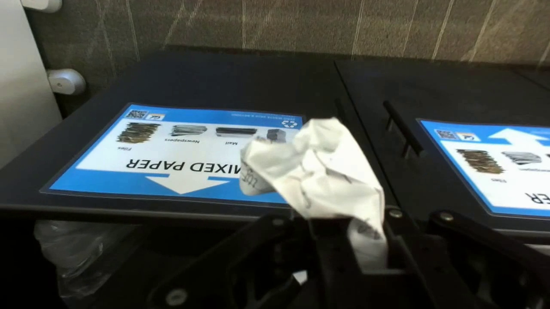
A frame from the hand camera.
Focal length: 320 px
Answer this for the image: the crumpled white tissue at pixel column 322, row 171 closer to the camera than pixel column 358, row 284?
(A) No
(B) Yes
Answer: (A) No
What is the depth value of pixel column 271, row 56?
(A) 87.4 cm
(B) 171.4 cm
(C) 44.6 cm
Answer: (A) 87.4 cm
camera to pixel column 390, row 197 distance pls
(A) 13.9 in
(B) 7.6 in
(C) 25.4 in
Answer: (A) 13.9 in
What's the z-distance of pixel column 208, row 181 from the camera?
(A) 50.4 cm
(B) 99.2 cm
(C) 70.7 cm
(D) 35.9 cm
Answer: (D) 35.9 cm
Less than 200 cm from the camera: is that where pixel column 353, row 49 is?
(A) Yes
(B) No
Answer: (A) Yes
